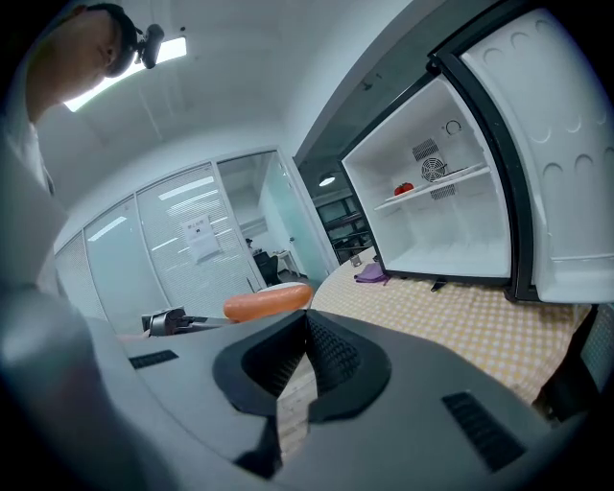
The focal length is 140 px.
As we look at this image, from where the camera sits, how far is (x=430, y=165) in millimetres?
344

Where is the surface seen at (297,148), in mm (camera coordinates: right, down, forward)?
(-134, -1274, 1769)

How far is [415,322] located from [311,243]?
6.157ft

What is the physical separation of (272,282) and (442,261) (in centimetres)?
188.2

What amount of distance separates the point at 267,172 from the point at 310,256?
1569mm

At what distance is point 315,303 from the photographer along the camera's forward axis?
56.0 centimetres

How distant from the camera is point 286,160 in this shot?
1856mm

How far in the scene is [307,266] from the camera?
259.9 centimetres

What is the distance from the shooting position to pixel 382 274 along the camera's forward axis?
1.597 ft

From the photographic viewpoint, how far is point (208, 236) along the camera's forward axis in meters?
1.425

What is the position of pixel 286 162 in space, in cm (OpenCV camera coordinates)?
(-29.6, -110.0, 185.4)

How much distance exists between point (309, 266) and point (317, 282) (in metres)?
0.328

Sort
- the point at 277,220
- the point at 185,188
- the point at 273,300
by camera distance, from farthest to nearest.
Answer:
1. the point at 277,220
2. the point at 185,188
3. the point at 273,300

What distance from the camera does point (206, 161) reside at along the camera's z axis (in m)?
1.422

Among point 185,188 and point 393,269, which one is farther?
point 185,188

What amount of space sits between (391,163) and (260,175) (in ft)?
7.379

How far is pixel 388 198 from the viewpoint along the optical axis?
478 millimetres

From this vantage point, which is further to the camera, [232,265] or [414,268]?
[232,265]

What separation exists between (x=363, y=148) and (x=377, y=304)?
457 millimetres

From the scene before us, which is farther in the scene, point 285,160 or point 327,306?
point 285,160

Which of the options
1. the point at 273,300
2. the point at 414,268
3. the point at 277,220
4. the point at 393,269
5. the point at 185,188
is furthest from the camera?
the point at 277,220

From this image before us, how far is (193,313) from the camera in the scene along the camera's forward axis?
49.60 inches

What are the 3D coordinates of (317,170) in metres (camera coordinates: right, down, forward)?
(0.232, -1.787, 3.394)
